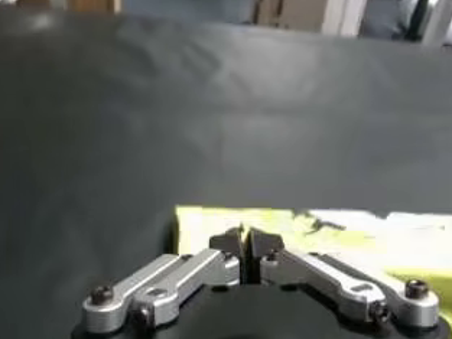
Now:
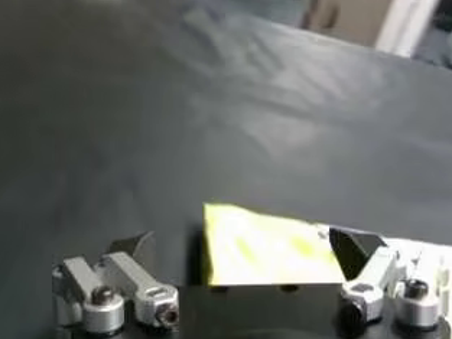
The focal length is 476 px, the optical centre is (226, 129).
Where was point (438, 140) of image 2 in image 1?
[371, 111]
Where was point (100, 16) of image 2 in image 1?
[33, 46]
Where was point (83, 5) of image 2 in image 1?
[14, 38]
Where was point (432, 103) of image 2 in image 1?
[365, 76]
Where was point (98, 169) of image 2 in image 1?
[41, 197]
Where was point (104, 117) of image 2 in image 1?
[44, 145]
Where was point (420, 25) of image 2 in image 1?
out of view
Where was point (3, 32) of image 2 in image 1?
out of view
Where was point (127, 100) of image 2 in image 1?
[65, 125]
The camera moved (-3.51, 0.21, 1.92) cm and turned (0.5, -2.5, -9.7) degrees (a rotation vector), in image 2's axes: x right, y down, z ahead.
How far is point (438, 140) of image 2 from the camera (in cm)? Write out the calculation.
In image 1: (371, 111)
Lens distortion: small
With the camera's turn undone = (371, 111) rotated by (-0.5, 2.5, 9.7) degrees = (395, 142)
Shift in x = 395 - 438 = -43 px
Pixels from centre = 395 - 226 = 169 px
Depth = (focal length × move right - pixels from centre × move ahead) / shift = (476 × (-3.51) - 169 × 1.92) / (-43) = (-1670.76 - 324.48) / (-43) = -1995.24 / (-43) = 46.4 cm
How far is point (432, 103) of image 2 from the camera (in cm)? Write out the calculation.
In image 1: (365, 76)
Lens distortion: small
With the camera's turn undone = (365, 76) rotated by (-0.5, 2.5, 9.7) degrees = (394, 106)
Shift in x = 394 - 432 = -38 px
Pixels from centre = 394 - 226 = 168 px
Depth = (focal length × move right - pixels from centre × move ahead) / shift = (476 × (-3.51) - 168 × 1.92) / (-38) = (-1670.76 - 322.56) / (-38) = -1993.32 / (-38) = 52.5 cm
